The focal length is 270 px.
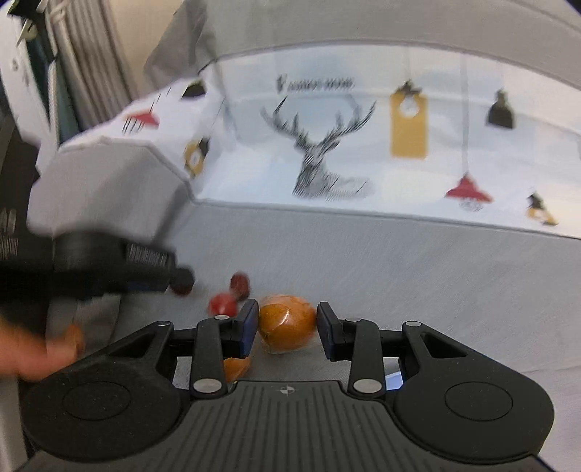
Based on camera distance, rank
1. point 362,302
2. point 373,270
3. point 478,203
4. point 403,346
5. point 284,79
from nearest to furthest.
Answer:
point 403,346
point 362,302
point 373,270
point 478,203
point 284,79

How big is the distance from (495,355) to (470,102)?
376 millimetres

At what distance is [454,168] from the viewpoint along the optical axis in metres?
0.369

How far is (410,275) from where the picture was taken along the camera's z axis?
0.277 metres

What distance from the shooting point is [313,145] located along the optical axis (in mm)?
444

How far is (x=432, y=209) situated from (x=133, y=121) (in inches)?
18.83

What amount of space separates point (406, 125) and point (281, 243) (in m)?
0.278

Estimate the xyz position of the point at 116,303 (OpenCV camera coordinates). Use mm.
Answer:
(-209, 74, 280)

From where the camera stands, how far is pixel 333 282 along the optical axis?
29.0cm

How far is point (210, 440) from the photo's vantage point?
0.040m

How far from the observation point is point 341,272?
298 mm

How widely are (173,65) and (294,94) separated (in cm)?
36.5

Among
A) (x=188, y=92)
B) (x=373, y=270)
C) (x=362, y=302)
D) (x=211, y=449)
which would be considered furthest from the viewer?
(x=188, y=92)

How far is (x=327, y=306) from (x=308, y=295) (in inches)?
6.03

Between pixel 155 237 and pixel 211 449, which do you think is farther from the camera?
pixel 155 237

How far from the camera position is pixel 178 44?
48.1cm

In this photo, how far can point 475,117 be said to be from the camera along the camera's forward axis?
0.331m

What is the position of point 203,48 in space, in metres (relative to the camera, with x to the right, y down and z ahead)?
(-0.164, -0.384, 0.421)

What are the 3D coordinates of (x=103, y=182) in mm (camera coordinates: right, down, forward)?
(-235, -77, 286)

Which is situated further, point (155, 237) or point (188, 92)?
point (188, 92)

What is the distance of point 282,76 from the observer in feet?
1.333

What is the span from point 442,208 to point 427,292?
0.150 metres

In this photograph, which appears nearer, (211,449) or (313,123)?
(211,449)
